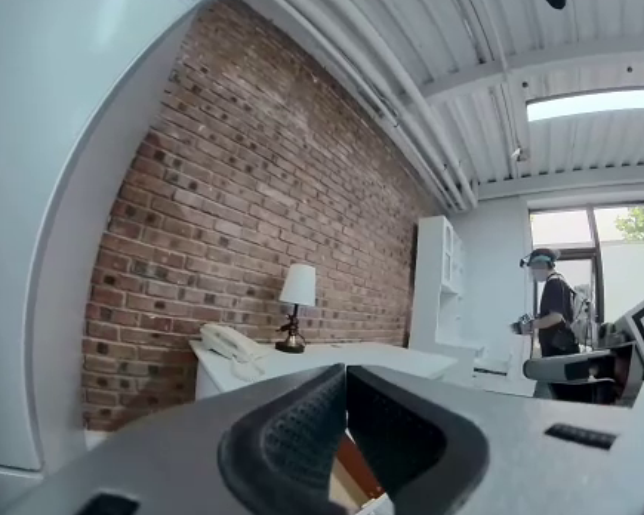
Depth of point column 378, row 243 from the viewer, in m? approx. 1.638 m
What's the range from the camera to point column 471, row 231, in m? approx. 2.705 m
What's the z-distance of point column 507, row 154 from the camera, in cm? approx. 204.6 cm
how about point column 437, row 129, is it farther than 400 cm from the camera no
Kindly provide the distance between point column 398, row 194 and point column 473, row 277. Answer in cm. approx. 165.4 cm
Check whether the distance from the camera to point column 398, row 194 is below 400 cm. yes
